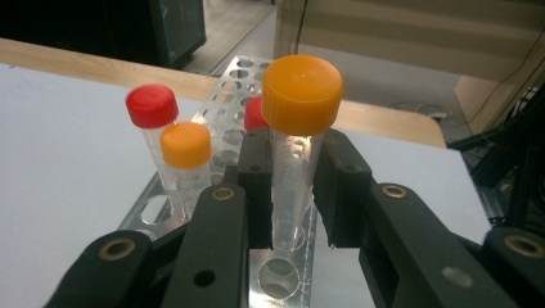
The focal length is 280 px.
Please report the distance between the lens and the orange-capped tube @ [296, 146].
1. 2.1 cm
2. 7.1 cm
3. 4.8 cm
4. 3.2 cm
2. 7.1 cm
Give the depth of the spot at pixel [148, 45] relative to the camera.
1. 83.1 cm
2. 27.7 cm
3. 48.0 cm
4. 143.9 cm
4. 143.9 cm
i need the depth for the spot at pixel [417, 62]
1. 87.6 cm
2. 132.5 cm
2. 132.5 cm
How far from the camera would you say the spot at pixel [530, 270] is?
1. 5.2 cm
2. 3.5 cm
1. 5.2 cm
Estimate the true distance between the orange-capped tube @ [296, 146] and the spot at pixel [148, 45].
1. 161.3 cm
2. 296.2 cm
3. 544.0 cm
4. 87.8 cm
1. 161.3 cm
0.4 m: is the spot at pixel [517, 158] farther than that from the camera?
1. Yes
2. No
1. Yes
